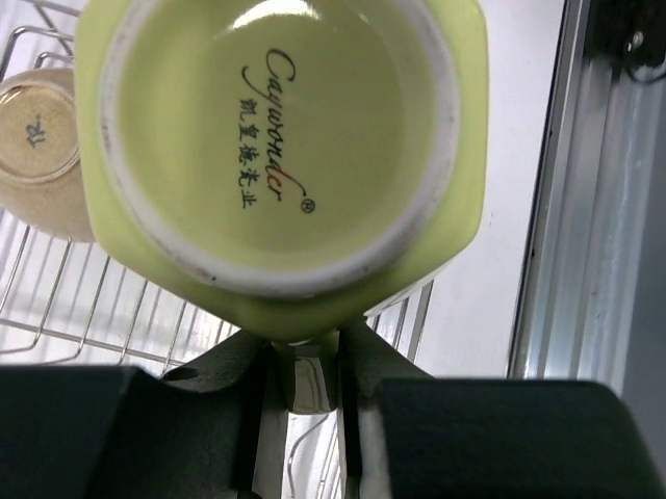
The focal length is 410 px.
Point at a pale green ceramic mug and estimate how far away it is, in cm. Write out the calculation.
Location: (274, 145)
Edges: (84, 169), (483, 169)
Apparent size = 483 - 84 = 399 px
Physical size ≈ 7.4 cm
Distance = focal length · physical size / apparent size = 410 · 7.4 / 399 = 7.6 cm
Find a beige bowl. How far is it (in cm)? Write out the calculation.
Location: (40, 166)
Edges: (27, 72), (48, 233)
Apparent size = √((48 - 27)² + (233 - 72)²) = 162 px
Physical size ≈ 9.6 cm
Distance = focal length · physical size / apparent size = 410 · 9.6 / 162 = 24.3 cm
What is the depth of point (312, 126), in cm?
7.0
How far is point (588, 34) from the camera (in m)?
0.353
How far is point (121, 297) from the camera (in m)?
0.313
